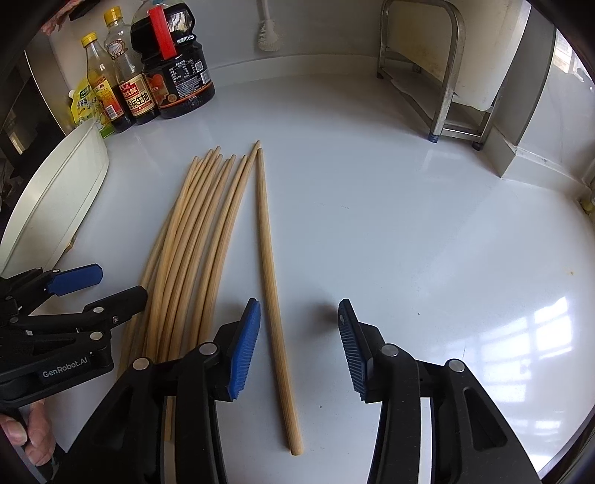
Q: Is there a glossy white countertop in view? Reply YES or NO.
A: YES
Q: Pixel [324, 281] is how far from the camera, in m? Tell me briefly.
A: Close to 0.137 metres.
